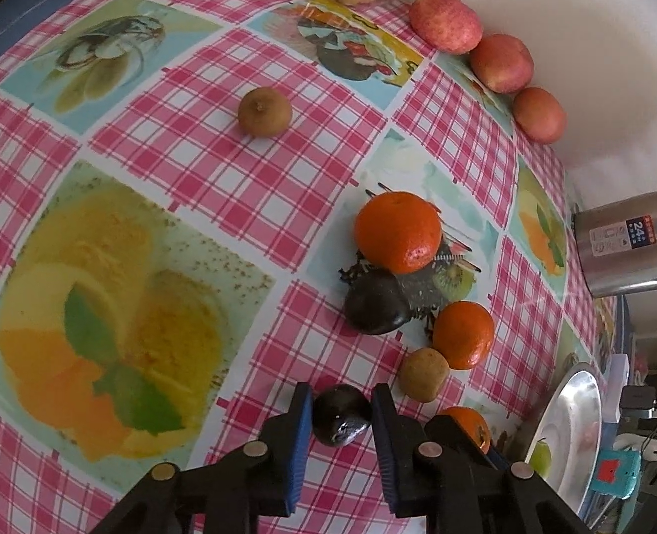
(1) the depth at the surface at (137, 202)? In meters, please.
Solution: Depth: 0.109 meters.
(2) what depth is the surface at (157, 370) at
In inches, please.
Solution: Around 3.9 inches.
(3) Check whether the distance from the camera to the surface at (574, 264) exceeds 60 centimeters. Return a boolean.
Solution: False
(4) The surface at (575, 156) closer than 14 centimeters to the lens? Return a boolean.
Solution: False
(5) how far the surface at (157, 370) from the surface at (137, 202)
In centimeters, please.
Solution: It comes to 6.9 centimeters.
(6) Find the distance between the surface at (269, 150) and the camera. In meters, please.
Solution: Estimated at 0.141 meters.
